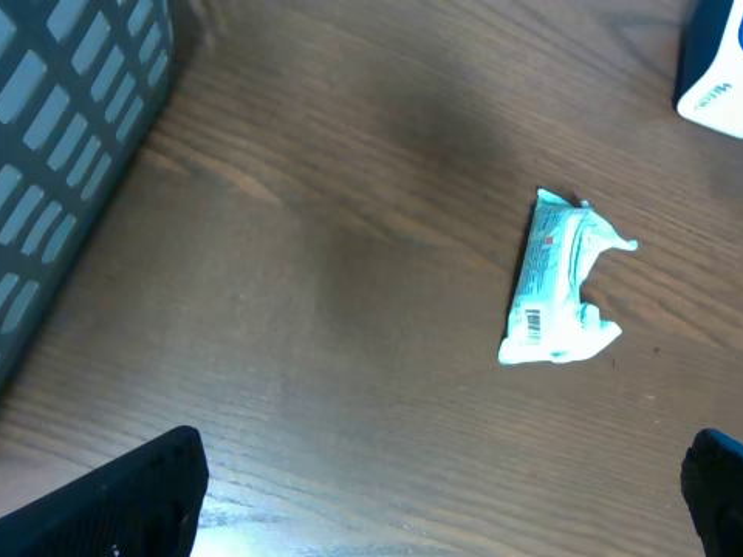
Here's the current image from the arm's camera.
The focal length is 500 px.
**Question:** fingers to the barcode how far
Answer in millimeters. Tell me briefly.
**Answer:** Distance from the claw tips to the barcode is estimated at 249 millimetres.

